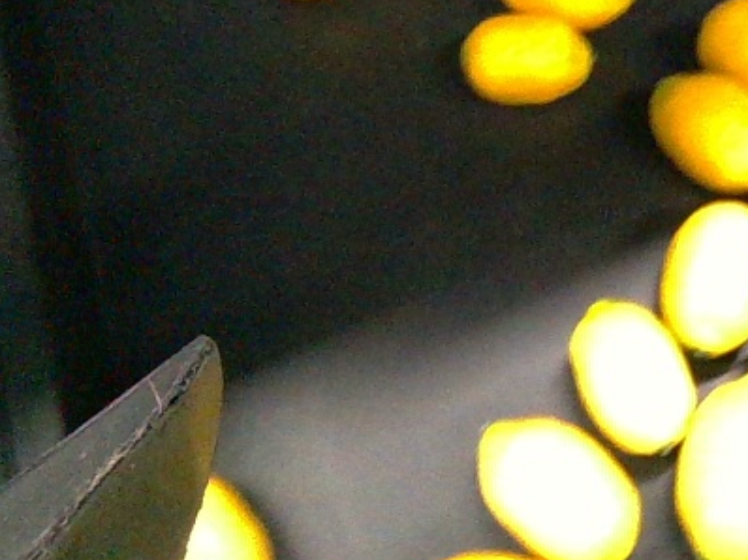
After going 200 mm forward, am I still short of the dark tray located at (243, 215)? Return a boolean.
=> true
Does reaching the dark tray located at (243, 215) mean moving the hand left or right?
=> left
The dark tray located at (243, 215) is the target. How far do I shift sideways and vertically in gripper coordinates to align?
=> 153 mm to the left, 178 mm down
